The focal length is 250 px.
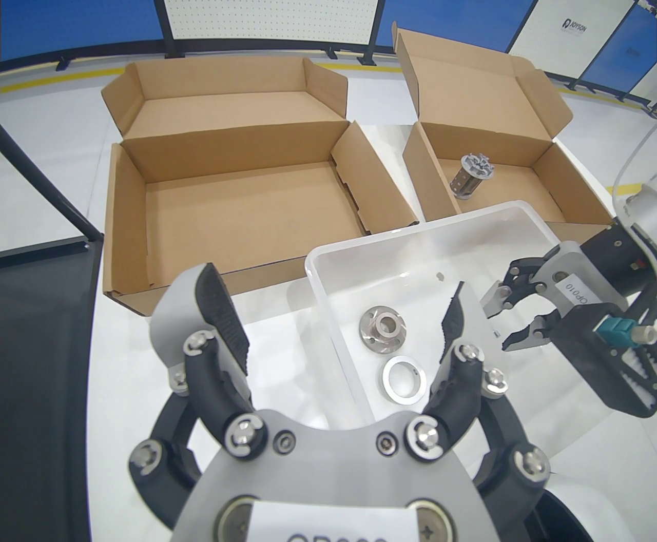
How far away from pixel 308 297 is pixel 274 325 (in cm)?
5.3

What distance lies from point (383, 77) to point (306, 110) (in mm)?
1644

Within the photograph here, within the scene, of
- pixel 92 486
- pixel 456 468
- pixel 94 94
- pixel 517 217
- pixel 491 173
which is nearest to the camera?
pixel 456 468

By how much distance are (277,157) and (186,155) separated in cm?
13.2

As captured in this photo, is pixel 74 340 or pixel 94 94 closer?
pixel 74 340

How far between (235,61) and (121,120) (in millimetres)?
241

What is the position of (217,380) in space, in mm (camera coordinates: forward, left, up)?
(76, 34, -34)

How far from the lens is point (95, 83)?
1269 mm

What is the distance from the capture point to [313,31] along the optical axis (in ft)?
4.920

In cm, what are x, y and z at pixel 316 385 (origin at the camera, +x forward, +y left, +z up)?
(26.7, 0.7, -12.2)

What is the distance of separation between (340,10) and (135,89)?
175.3cm

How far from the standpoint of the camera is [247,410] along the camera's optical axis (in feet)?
0.248

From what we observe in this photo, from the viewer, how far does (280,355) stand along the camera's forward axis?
0.905 ft

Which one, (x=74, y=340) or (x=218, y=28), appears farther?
(x=218, y=28)

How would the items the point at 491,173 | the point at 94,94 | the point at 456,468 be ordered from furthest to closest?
the point at 94,94
the point at 491,173
the point at 456,468

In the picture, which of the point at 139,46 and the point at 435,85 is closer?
the point at 435,85

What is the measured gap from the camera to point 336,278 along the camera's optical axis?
0.285m

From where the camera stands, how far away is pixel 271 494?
0.171 ft

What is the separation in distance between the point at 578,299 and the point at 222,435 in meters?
0.273

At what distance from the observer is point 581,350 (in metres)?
0.142

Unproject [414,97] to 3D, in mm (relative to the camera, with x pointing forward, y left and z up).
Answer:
(412, -158, 305)

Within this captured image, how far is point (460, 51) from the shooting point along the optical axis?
478 millimetres

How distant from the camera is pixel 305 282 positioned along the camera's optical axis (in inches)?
12.55
